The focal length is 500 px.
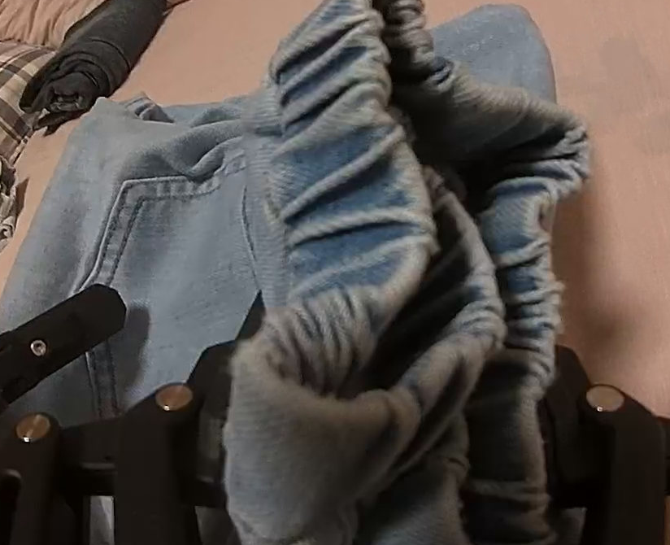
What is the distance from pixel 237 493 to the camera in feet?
0.217

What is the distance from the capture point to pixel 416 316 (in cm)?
7.9

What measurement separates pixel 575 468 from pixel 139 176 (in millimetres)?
181

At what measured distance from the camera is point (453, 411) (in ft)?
0.241

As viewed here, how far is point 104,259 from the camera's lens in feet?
0.606

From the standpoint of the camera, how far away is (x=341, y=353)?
67 mm

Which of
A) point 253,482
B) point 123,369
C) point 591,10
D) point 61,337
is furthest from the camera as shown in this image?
point 591,10

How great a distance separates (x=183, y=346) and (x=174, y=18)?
0.675m

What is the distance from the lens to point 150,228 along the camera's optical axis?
0.613ft

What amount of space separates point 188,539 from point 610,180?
20.0 cm

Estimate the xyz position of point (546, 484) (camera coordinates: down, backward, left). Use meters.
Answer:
(0.037, -0.074, -0.034)

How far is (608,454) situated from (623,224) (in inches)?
5.49

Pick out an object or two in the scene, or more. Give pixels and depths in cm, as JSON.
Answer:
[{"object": "bunched elastic waistband", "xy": [384, 165], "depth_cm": 7.3}]

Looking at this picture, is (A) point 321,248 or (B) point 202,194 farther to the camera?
(B) point 202,194

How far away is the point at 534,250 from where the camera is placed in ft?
0.293

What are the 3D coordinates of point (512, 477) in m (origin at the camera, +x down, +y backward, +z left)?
(0.036, -0.076, -0.028)

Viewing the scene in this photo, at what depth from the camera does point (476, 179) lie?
0.098 meters

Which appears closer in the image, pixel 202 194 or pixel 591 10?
pixel 202 194
